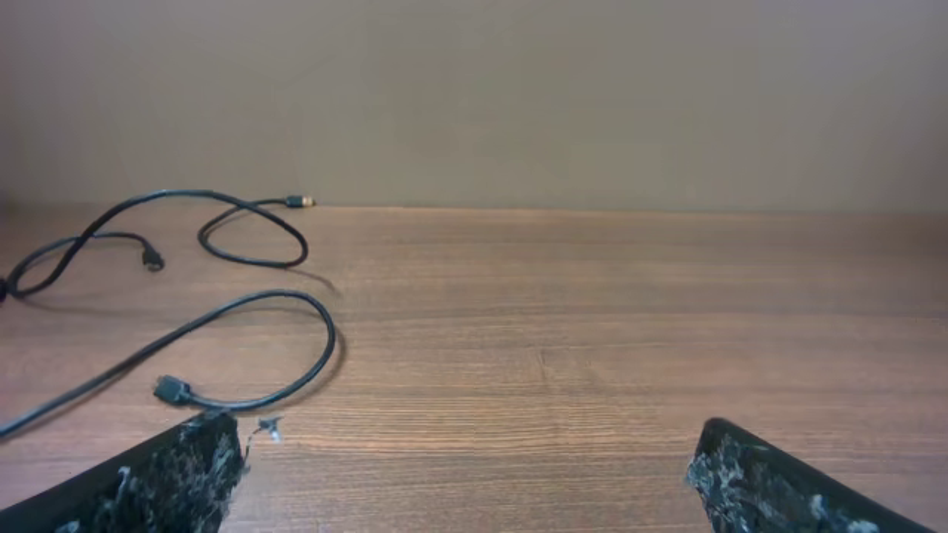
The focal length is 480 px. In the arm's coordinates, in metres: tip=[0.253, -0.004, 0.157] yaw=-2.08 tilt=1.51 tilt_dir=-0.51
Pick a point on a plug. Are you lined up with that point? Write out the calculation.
Plug: pixel (174, 391)
Where the gripper would land if lowered straight down: below the picture
Gap right in the picture ≈ -0.201 m
Gap up in the picture ≈ 0.172 m
Picture right, in the arm's axes = (cos(yaw), sin(yaw)) = (cos(-2.08), sin(-2.08)) = (-0.487, -0.873)
Picture up, in the arm's axes = (-sin(yaw), cos(yaw)) = (0.873, -0.487)
Move = gap right × picture right + gap up × picture up = -0.201 × (-0.487, -0.873) + 0.172 × (0.873, -0.487) = (0.248, 0.092) m
Target = tip + move = (0.253, -0.004) + (0.248, 0.092) = (0.501, 0.088) m
Length of the move = √(0.248² + 0.092²) = 0.265 m
Lined up (within 0.02 m)? 0.265 ≥ 0.02, so no
